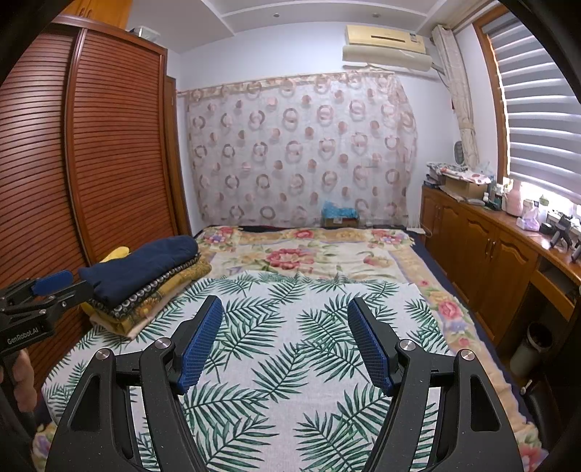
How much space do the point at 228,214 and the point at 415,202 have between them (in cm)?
193.0

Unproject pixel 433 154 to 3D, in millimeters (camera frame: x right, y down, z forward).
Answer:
(1473, -855, 1745)

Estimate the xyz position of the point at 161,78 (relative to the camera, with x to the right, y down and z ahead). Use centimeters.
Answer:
(-78.0, -103.3, 97.6)

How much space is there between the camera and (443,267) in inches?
60.78

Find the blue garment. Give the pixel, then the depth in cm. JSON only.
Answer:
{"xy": [145, 264], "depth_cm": 42.8}

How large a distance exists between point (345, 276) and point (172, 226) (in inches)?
43.03

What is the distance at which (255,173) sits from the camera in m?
2.09

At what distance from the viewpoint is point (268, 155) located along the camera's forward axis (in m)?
2.01

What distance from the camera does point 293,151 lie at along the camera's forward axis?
1.97 m

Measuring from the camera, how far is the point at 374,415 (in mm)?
190

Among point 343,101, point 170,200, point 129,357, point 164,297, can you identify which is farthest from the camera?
point 343,101

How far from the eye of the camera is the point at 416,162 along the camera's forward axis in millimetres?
1813

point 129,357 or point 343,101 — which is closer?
point 129,357

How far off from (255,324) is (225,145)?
6.686 feet

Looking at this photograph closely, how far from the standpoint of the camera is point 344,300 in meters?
0.41

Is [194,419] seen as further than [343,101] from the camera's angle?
No

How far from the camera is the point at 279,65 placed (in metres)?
1.66

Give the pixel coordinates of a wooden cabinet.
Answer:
(493,249)

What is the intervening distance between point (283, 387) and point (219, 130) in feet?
7.34
